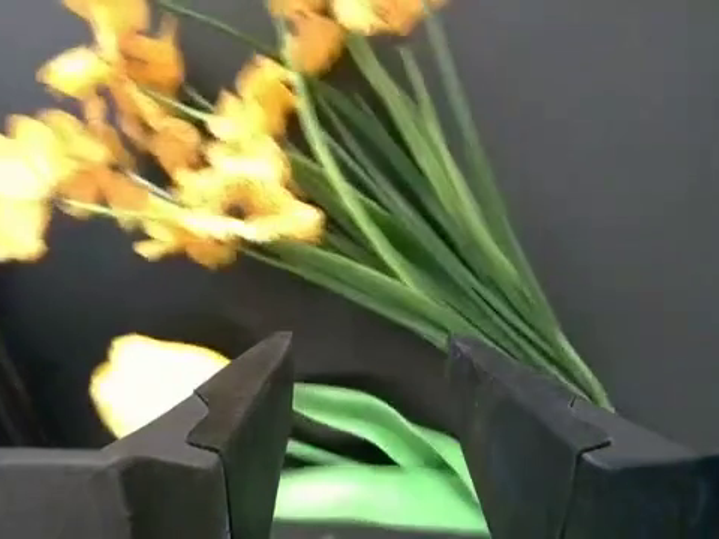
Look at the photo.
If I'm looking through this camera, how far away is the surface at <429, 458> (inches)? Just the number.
6.2
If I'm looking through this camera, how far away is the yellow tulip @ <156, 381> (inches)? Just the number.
5.4
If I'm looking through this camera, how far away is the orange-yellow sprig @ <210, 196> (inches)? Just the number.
5.1
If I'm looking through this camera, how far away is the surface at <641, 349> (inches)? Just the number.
6.2
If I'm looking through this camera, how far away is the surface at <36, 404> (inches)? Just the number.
6.6
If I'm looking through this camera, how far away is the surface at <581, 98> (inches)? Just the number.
6.0
